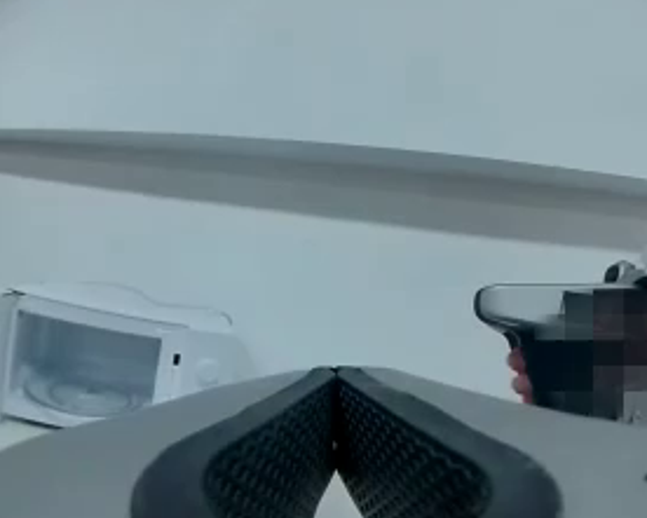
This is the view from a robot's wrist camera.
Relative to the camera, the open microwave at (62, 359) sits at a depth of 0.774 meters.
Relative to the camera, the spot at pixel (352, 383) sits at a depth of 0.105 meters.
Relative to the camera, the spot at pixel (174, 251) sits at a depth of 1.057 meters.
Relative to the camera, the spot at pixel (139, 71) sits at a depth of 0.972 meters.
